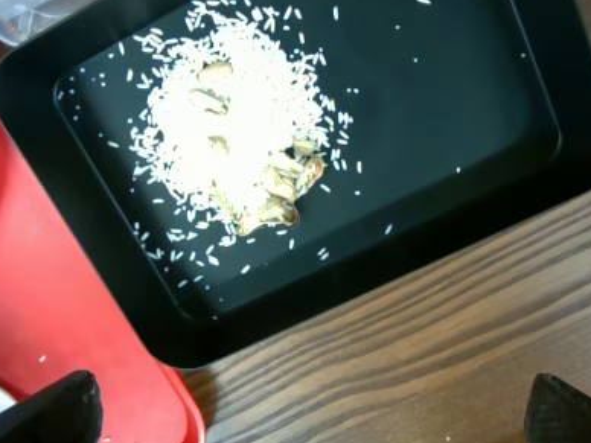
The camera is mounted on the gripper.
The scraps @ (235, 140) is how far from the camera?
Approximately 27.0 cm.
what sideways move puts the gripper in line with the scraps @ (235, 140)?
Left 4.3 cm.
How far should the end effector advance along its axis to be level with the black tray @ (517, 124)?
Approximately 20.0 cm.
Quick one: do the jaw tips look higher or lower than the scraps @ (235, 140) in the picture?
Lower.
